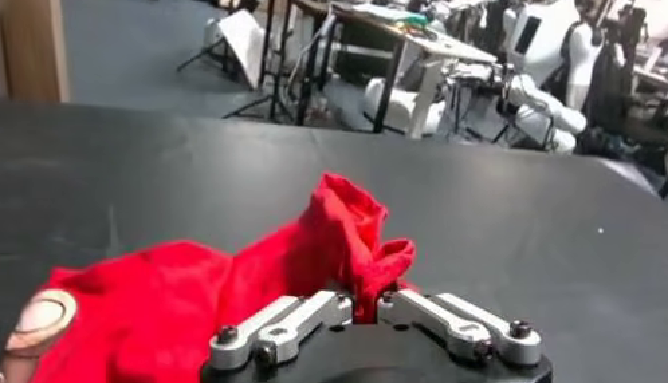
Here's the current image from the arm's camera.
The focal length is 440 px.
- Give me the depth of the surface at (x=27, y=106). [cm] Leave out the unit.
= 53
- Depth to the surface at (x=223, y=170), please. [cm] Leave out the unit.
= 50
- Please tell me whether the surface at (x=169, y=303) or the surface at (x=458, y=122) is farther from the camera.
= surface at (x=458, y=122)
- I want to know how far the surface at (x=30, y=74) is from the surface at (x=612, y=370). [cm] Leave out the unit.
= 117
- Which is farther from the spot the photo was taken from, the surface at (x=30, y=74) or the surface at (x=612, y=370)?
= surface at (x=30, y=74)
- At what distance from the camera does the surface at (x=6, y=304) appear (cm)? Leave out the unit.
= 29
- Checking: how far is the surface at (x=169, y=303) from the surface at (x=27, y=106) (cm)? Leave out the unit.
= 40
